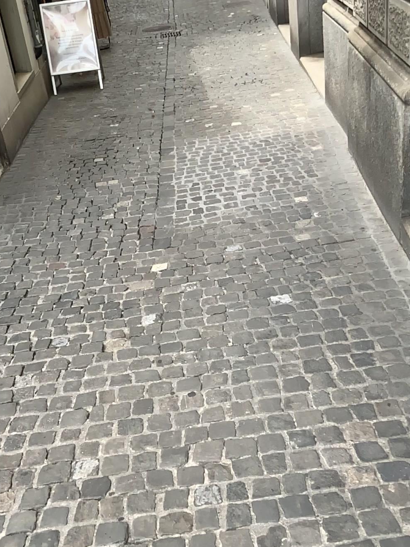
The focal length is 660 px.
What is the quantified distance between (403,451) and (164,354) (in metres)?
1.11

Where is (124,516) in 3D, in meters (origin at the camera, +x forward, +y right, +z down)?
(2.06, -0.25, 0.76)

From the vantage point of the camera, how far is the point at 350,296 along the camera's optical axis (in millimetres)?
3171

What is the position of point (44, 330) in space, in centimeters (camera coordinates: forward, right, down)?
(323, -79, 28)

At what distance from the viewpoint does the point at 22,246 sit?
4.25 m

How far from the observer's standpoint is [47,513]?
2107mm

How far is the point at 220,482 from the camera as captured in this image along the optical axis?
2.15 m

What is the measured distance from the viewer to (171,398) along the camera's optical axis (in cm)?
260

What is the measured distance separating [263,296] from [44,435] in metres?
1.30

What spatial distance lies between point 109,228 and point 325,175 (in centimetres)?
162

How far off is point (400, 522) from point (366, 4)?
2.82 meters

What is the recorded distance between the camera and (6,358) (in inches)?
119

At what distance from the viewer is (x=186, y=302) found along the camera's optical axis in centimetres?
332

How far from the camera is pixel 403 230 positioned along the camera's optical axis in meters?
3.63

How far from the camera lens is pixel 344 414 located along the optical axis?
2.39 metres

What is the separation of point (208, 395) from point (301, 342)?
1.70 feet

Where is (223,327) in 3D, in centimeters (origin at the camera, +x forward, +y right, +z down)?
(305, 9, 25)
